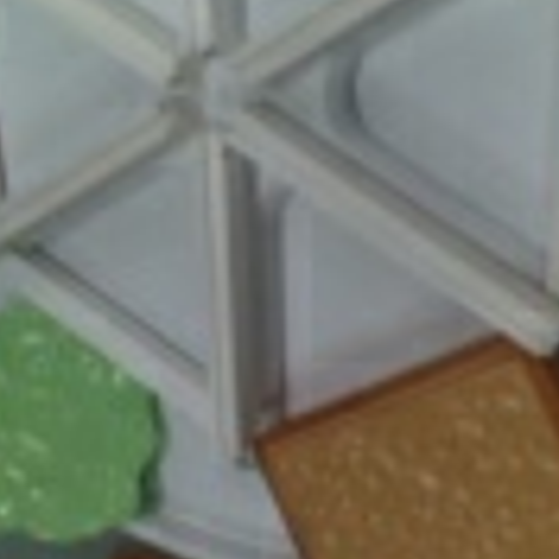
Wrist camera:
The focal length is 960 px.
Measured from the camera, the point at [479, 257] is 202 millimeters away.
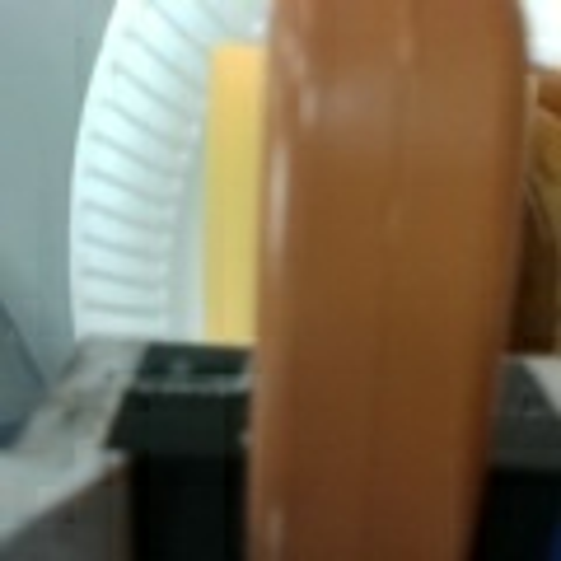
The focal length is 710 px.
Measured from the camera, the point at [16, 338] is 254 millimeters away.
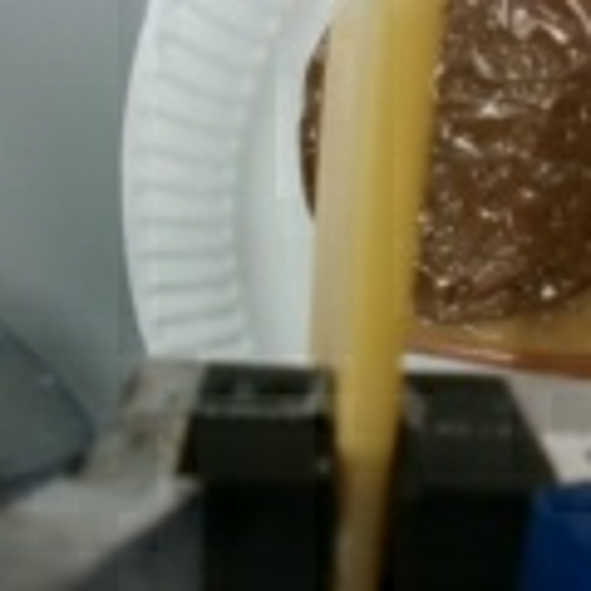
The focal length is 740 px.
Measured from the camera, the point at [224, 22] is 173 millimeters away.
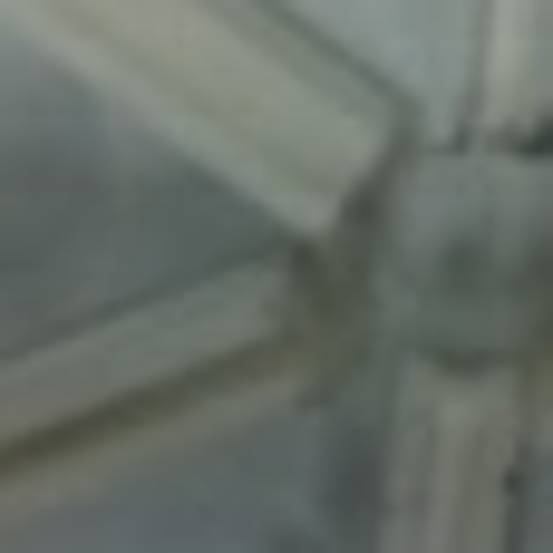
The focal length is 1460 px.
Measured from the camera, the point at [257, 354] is 91 millimeters away.
